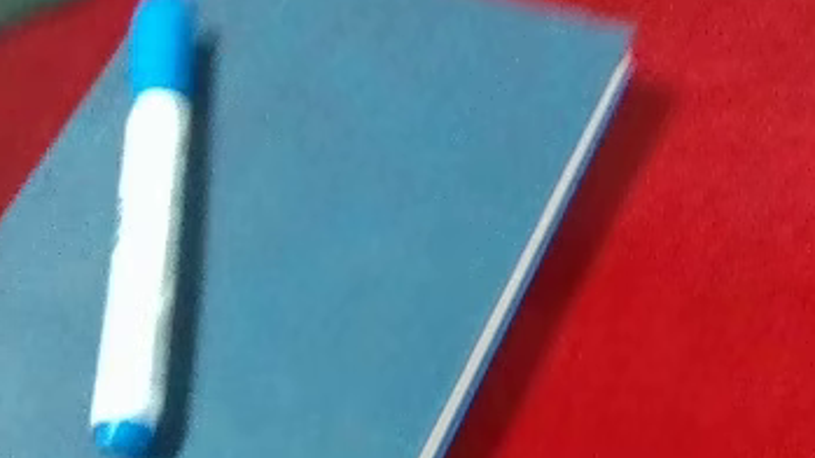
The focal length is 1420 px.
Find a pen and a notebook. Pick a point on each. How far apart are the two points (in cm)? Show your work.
Pen: at (152, 157), depth ≈ 41.9 cm
Notebook: at (402, 118), depth ≈ 43.5 cm
Difference across the image ≈ 7.2 cm
Depth difference = 43.5 - 41.9 = 1.6 cm
Total distance = √(difference across the image² + depth difference²) = √(7.2² + 1.6²) = 7.4 cm
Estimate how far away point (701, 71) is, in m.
0.457
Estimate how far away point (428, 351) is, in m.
0.399
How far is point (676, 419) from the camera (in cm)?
40.4
